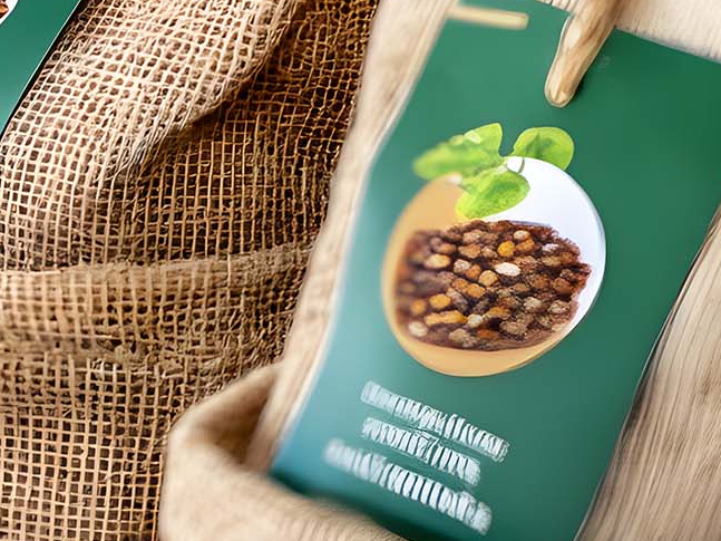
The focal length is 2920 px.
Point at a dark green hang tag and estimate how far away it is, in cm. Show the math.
Location: (513, 282)
Edges: (406, 535), (620, 35)
Size in the image = √((620 - 406)² + (535 - 35)²) = 544 px
Real size ≈ 10.7 cm
Distance = focal length · real size / size in the image = 2920 · 10.7 / 544 = 57.4 cm
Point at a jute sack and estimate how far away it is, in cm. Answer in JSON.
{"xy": [67, 191], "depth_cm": 65.9}
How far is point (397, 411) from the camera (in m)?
0.585
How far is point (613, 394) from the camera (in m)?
0.566
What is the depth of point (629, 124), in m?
0.566
